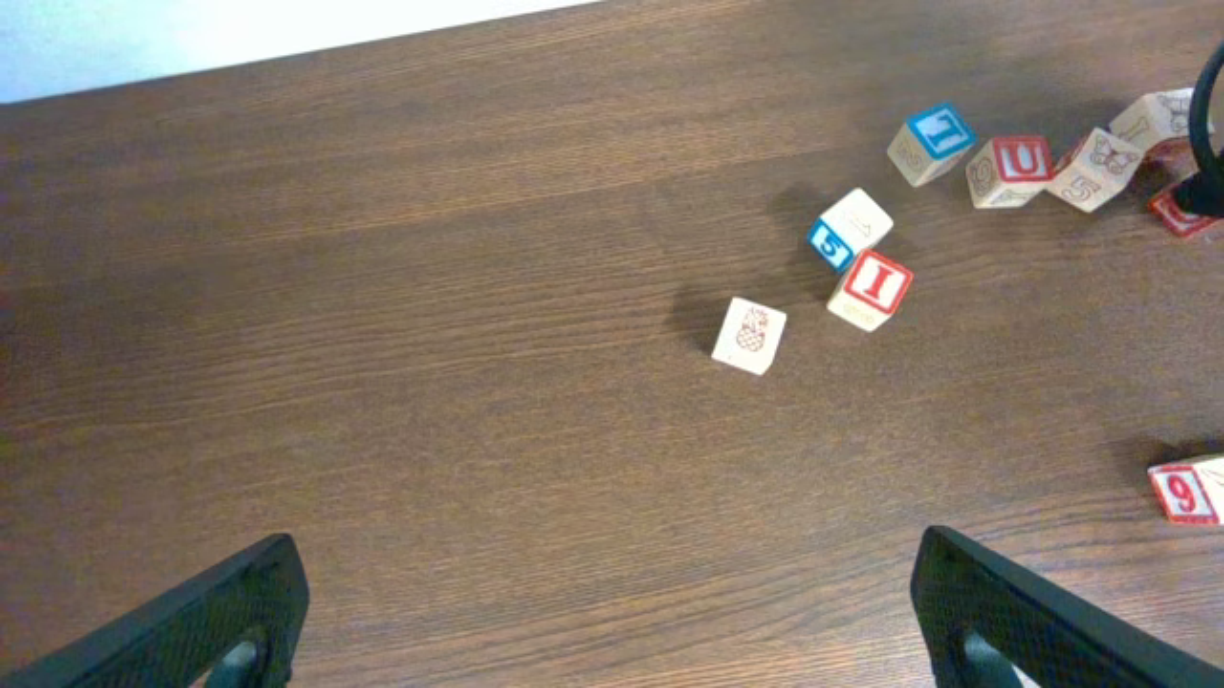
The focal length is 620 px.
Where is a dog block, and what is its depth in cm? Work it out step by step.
Position in the image: (1008, 171)
Edges: (1009, 136), (1009, 207)
Size in the image = 207 - 136 = 71 px
Physical size ≈ 4.1 cm
Depth = focal length × physical size / size in the image = 620 × 4.1 / 71 = 35.8 cm
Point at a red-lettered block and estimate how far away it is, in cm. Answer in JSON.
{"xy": [1182, 222], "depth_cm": 36.6}
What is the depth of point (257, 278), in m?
0.391
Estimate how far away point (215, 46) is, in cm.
42.4
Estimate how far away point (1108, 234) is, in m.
0.374
